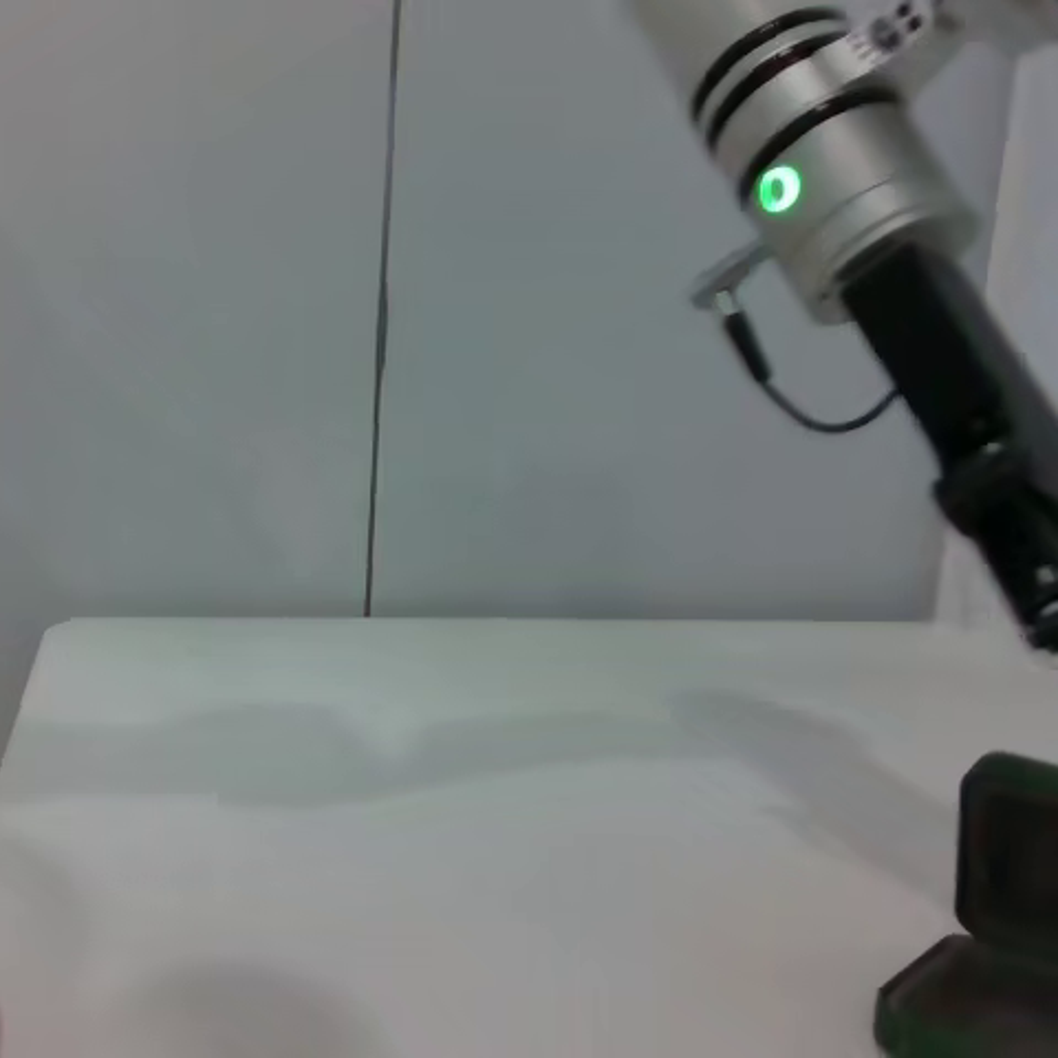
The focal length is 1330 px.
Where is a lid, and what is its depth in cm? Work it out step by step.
Position in the image: (1006, 887)
Opposite edges: (1007, 754), (1007, 948)
Apparent size = 948 - 754 = 194 px
Actual size ≈ 5.8 cm
Distance = focal length × actual size / apparent size = 1330 × 5.8 / 194 = 39.8 cm
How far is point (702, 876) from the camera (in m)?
0.52
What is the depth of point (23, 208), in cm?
75.2
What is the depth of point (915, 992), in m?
0.41
